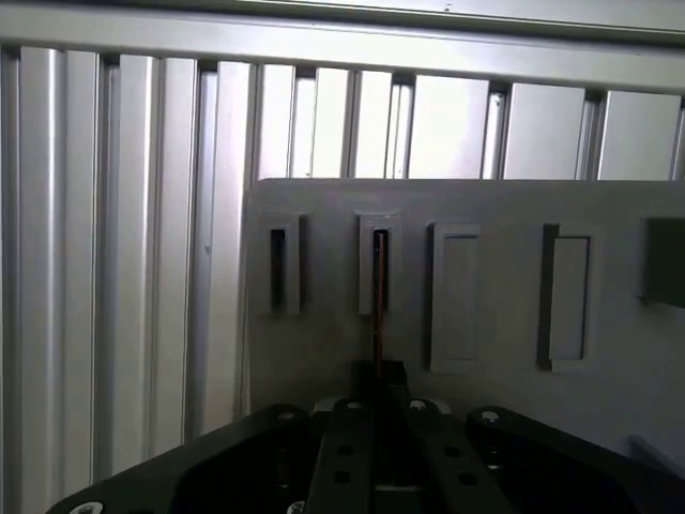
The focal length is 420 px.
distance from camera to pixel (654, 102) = 17.0 centimetres
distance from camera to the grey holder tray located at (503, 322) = 16.9 centimetres
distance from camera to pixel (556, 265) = 16.3 centimetres
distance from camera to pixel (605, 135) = 17.1 centimetres
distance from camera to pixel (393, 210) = 16.4 centimetres
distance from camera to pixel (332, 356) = 16.9 centimetres
